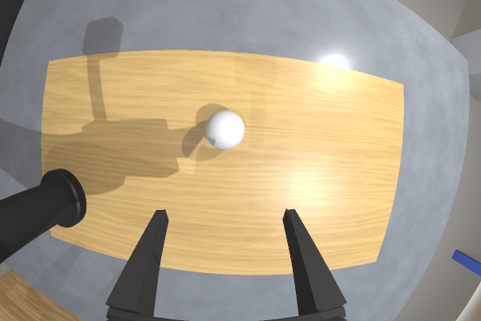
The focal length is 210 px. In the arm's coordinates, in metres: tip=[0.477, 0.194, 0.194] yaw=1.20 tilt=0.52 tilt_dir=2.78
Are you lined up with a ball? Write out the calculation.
Ball: at (224, 129)
Spot straight below the gripper: (225, 172)
Error right in the image ≈ -0.002 m
Error up in the image ≈ 0.051 m
Image right, in the arm's axes = (cos(yaw), sin(yaw)) = (cos(1.20), sin(1.20)) = (0.362, 0.932)
Image up, in the arm's axes = (-sin(yaw), cos(yaw)) = (-0.932, 0.362)
Move = error right × image right + error up × image up = -0.002 × (0.362, 0.932) + 0.051 × (-0.932, 0.362) = (-0.048, 0.017) m
Goal = tip + move = (0.477, 0.194) + (-0.048, 0.017) = (0.429, 0.211) m
Length of the move = √((-0.048)² + 0.017²) = 0.051 m
Lined up (within 0.02 m)? 0.051 ≥ 0.02, so no
